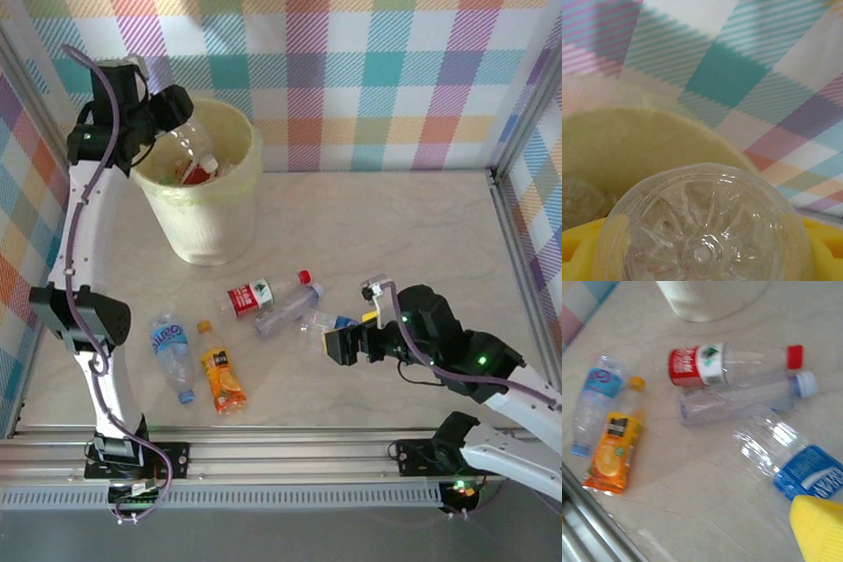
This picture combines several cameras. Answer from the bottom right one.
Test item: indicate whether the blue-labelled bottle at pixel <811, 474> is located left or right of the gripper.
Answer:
Right.
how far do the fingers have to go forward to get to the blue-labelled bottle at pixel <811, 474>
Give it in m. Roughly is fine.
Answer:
0.11 m.
